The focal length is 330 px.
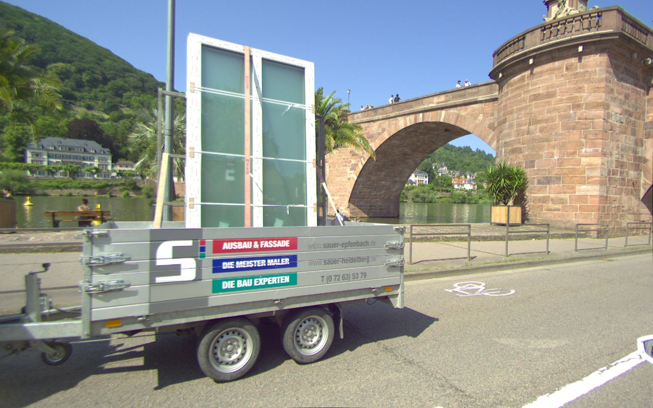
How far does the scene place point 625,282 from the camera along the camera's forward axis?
22.2 feet

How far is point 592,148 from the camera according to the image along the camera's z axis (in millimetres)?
15103

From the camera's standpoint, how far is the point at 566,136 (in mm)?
15547

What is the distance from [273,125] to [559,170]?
54.2ft

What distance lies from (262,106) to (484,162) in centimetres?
1536

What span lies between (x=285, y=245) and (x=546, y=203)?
17.1 m

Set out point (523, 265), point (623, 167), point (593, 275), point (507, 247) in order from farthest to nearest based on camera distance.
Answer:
point (623, 167) > point (507, 247) > point (523, 265) > point (593, 275)

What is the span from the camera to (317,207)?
424cm

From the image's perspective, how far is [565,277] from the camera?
7.09m

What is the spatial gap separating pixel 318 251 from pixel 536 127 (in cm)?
1731

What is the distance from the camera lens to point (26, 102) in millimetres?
11523

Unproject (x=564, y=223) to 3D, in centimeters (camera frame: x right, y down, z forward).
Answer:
(1078, 77, 1535)

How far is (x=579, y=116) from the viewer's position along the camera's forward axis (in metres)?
15.0

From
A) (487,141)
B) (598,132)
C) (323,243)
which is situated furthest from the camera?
(487,141)

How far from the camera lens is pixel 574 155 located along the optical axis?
594 inches

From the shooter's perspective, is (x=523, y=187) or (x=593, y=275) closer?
(x=593, y=275)

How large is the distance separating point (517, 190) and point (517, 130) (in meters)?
3.02

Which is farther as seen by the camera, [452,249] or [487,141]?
[487,141]

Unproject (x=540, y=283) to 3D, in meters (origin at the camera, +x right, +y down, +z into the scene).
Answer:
(4.17, 1.45, 6.59)

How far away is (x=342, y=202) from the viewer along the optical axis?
4.08 m

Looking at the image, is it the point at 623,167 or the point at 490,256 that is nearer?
the point at 490,256

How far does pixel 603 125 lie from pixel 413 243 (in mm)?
16952

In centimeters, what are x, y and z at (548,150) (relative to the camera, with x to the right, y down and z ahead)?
(1050, -257, 1604)
